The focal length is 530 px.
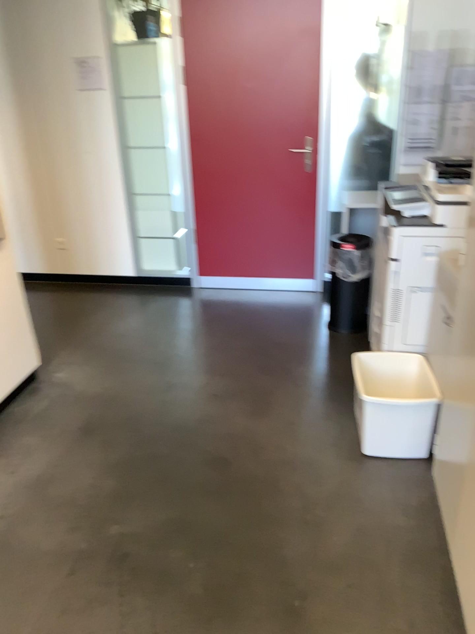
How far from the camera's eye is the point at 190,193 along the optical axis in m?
4.03

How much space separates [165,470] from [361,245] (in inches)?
72.1

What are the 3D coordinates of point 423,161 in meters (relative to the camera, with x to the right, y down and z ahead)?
(1.24, -0.99, 3.51)

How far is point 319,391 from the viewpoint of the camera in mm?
2828

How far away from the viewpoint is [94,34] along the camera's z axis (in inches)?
146

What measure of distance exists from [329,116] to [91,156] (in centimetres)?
182

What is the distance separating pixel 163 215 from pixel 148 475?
249cm

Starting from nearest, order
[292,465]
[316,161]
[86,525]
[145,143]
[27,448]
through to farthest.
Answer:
[86,525] < [292,465] < [27,448] < [316,161] < [145,143]

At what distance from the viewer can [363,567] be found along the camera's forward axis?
1.79 meters

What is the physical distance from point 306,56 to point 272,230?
3.97 feet

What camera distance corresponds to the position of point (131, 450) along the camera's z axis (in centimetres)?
242

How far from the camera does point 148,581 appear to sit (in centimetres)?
176

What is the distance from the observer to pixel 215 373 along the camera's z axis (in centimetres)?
304

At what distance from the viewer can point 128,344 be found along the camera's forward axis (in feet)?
11.2

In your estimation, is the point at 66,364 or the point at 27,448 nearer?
the point at 27,448

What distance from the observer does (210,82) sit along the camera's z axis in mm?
3697

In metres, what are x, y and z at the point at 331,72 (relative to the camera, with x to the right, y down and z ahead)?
(0.64, -1.61, 3.56)

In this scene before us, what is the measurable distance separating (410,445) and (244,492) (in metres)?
0.74

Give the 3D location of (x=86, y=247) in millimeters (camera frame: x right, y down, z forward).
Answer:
(-1249, -520, 4395)

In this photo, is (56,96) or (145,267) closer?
(56,96)

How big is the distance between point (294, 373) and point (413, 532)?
1.22 metres

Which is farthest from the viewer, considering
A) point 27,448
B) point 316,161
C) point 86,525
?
point 316,161
